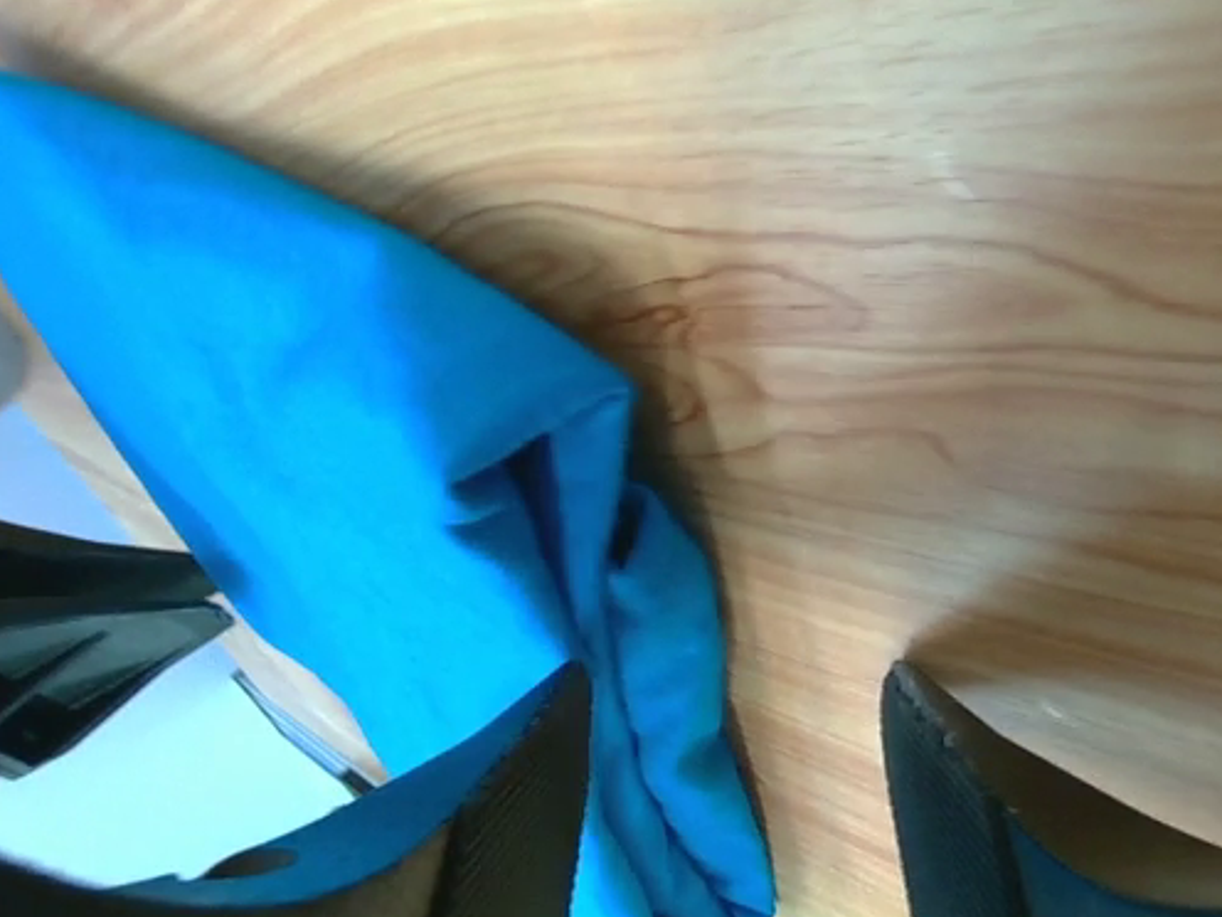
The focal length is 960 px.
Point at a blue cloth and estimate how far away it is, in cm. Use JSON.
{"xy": [380, 449], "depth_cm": 14.1}
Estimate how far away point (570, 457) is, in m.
0.132
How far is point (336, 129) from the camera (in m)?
0.155
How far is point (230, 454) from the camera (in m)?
0.211
